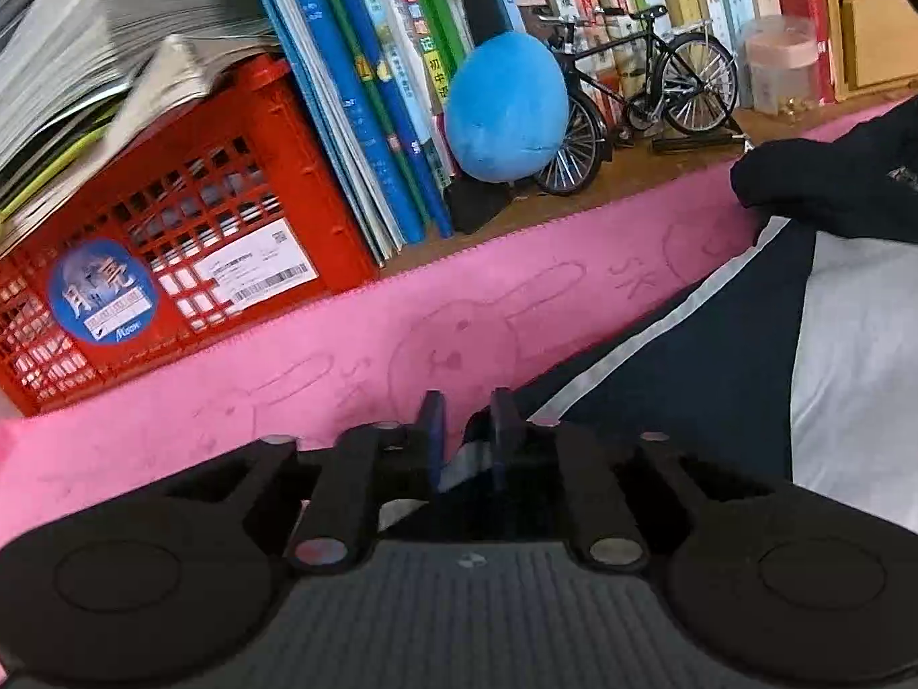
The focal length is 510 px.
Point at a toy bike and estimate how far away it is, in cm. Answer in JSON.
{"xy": [691, 73], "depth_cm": 27.3}
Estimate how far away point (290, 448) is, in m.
0.089
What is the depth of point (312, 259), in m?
0.271
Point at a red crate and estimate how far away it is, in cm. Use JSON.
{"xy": [235, 167], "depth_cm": 23.9}
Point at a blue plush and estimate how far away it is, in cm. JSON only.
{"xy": [507, 109], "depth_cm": 22.8}
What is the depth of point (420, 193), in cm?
28.6
